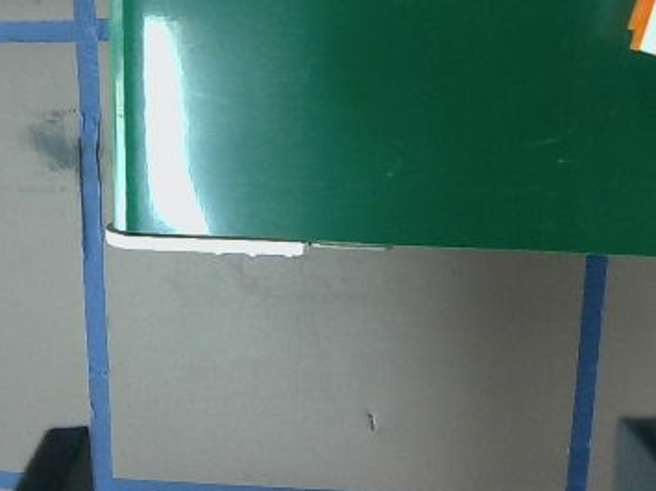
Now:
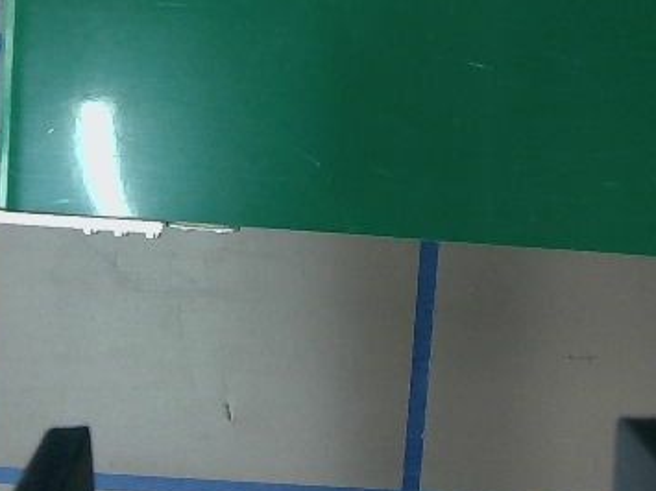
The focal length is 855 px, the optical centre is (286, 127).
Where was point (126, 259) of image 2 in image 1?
[253, 263]
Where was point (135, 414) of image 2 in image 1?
[270, 425]
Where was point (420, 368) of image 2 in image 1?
[586, 373]
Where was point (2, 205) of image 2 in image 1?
[120, 228]
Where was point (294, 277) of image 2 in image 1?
[442, 278]
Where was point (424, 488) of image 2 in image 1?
out of view
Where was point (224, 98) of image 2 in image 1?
[371, 98]
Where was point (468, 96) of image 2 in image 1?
out of view
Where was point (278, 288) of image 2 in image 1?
[423, 291]
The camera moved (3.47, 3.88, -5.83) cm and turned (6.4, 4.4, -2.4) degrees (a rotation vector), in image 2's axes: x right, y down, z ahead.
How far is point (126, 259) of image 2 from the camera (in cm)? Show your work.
In image 1: (253, 263)
Lens distortion: small
With the camera's turn undone = (253, 263) rotated by (-6.4, -4.4, 2.4) degrees = (177, 361)
Disparity in y = 361 - 259 = 102 px
Pixels from centre = 361 - 127 = 234 px
Depth = (focal length * move down - pixels from centre * move ahead) / disparity = (855 * 3.88 - 234 * (-5.83)) / 102 = (3317.4 - (-1364.22)) / 102 = 4681.62 / 102 = 45.9 cm
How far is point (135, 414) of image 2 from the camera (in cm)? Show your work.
In image 1: (270, 425)
Lens distortion: small
With the camera's turn undone = (270, 425) rotated by (-6.4, -4.4, 2.4) degrees = (186, 536)
Disparity in y = 536 - 414 = 122 px
Pixels from centre = 536 - 127 = 409 px
Depth = (focal length * move down - pixels from centre * move ahead) / disparity = (855 * 3.88 - 409 * (-5.83)) / 122 = (3317.4 - (-2384.47)) / 122 = 5701.87 / 122 = 46.7 cm
